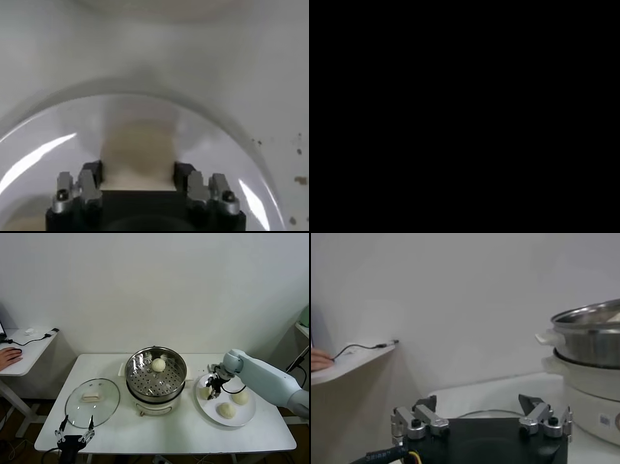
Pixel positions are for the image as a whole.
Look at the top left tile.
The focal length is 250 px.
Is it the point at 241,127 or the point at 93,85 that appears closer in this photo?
the point at 93,85

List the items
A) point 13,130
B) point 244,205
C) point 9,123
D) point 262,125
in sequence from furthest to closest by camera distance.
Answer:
1. point 262,125
2. point 244,205
3. point 9,123
4. point 13,130

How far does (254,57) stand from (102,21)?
0.17m

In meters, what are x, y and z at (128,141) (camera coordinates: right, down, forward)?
(-0.024, 0.024, 0.232)

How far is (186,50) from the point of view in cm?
27.2

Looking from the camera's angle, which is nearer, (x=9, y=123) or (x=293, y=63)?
(x=9, y=123)

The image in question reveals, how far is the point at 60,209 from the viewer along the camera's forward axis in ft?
0.46

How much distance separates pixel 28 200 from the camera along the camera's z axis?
0.737 ft

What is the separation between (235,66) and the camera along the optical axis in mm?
280

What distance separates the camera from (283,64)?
290mm

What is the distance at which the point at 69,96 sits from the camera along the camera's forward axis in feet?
0.80

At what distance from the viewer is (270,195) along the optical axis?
25.2 centimetres

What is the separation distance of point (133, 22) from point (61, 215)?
202 millimetres

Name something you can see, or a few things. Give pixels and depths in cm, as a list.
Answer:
- plate (30,166): 22.5 cm

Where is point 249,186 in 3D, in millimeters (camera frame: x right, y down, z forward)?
(89, 67, 252)

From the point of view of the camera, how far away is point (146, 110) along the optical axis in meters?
0.24

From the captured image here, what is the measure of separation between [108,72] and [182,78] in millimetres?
77

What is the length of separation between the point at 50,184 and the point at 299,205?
0.823 ft
